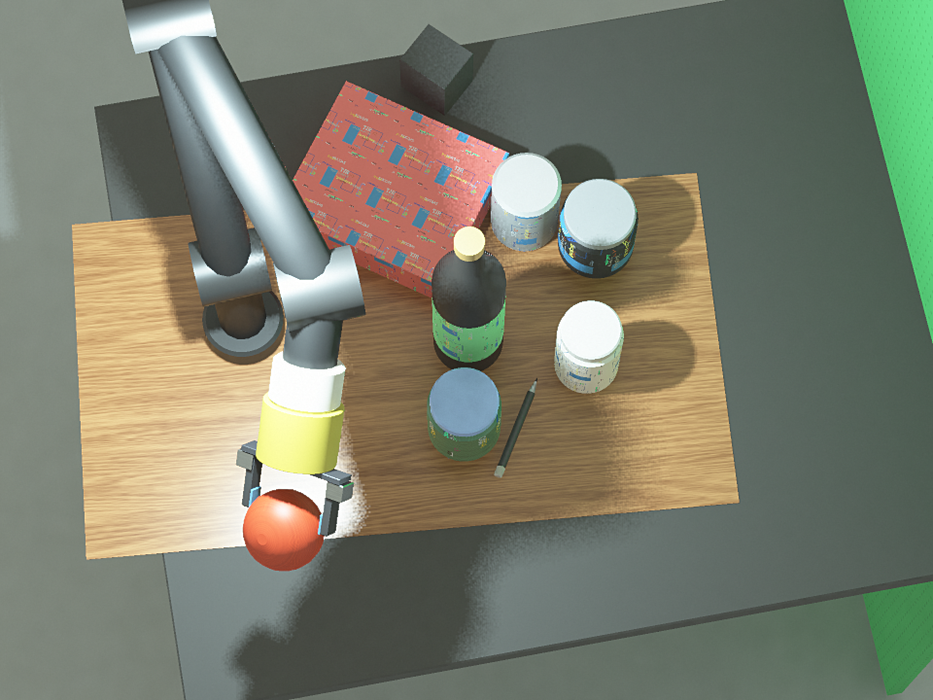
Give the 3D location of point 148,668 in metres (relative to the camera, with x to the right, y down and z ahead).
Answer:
(-0.420, 0.420, 3.294)

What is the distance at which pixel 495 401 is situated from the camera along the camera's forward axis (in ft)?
8.49

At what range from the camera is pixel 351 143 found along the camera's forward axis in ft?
8.96

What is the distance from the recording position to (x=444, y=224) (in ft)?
8.86

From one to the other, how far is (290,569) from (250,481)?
0.09 meters

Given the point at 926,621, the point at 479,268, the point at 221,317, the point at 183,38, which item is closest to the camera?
the point at 183,38

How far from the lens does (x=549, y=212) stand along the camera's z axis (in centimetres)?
265.9

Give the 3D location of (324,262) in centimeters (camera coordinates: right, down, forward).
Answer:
(-13.0, -8.0, 227.2)

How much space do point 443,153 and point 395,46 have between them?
2.901 feet

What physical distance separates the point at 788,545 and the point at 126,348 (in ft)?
2.44

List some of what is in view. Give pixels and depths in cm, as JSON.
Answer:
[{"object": "jar", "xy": [588, 347], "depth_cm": 258.9}, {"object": "pen", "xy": [515, 431], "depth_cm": 267.4}]

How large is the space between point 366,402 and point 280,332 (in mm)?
120

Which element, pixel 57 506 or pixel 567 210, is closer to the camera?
pixel 567 210

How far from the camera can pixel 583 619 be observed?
2619 millimetres

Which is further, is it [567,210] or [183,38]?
[567,210]

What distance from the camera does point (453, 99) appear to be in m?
2.79

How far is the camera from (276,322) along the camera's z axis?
2684 mm

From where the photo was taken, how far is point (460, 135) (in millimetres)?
2735
